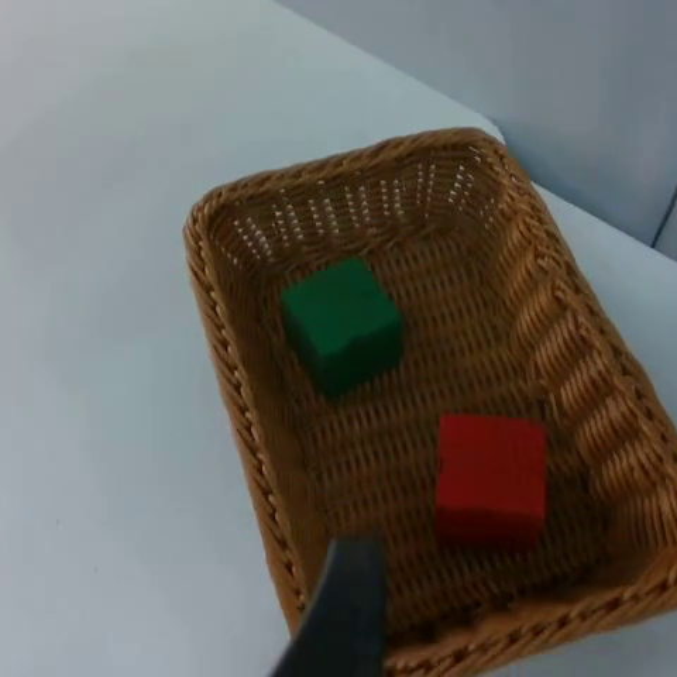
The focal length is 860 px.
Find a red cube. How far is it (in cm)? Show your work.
Pixel: (488, 477)
Edge pixels: (488, 547), (494, 416)
Apparent span = √((494 − 488)² + (547 − 416)²) = 131 px
Physical span ≈ 6.5 cm
Depth = focal length × physical span ÷ apparent span = 860 × 6.5 ÷ 131 = 42.7 cm
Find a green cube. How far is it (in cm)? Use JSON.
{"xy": [343, 325], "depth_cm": 44.3}
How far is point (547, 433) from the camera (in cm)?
46.1
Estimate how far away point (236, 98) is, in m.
0.620
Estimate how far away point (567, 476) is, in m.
0.449
